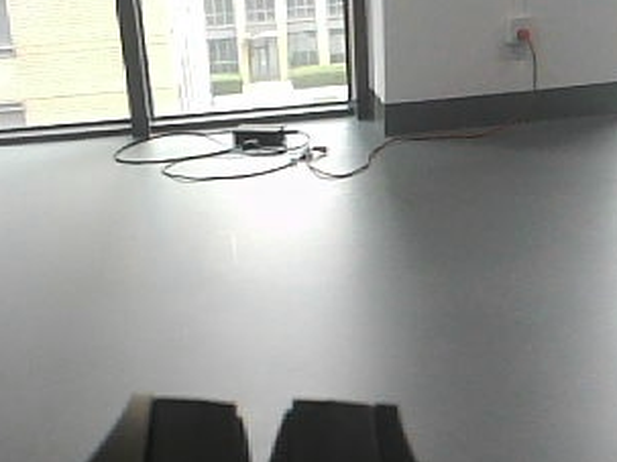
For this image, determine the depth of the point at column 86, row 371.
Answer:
Approximately 196.8 cm.
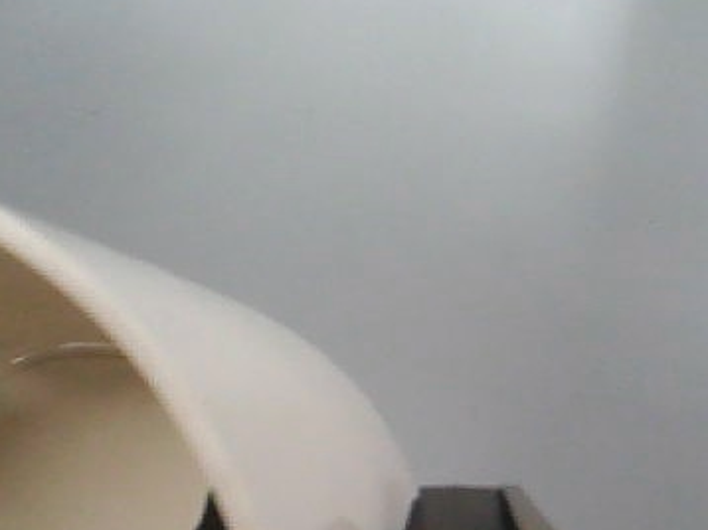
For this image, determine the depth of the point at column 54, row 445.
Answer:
Approximately 16.3 cm.
